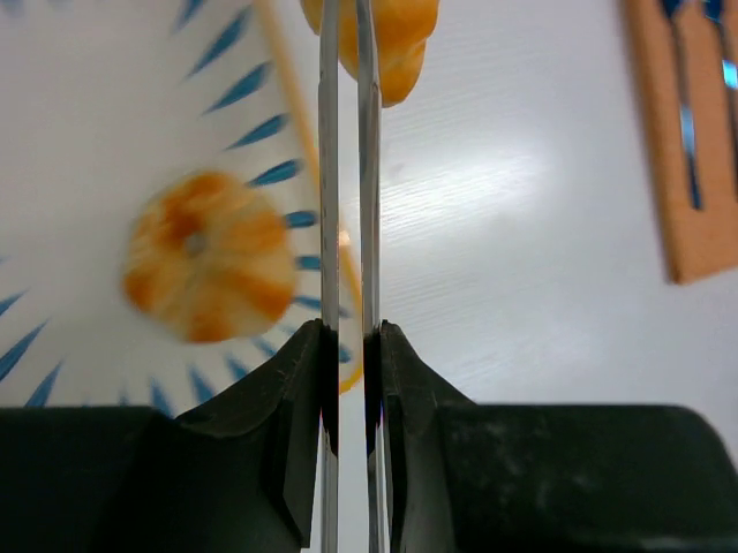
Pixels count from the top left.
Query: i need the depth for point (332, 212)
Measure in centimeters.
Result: 31.5
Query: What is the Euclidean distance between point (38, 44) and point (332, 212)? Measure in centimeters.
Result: 20.6
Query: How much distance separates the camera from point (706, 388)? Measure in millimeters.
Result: 418
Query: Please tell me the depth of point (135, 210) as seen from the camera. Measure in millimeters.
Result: 296
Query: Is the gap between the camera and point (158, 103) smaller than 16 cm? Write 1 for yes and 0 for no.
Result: 0
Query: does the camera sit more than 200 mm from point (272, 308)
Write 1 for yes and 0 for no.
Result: 1
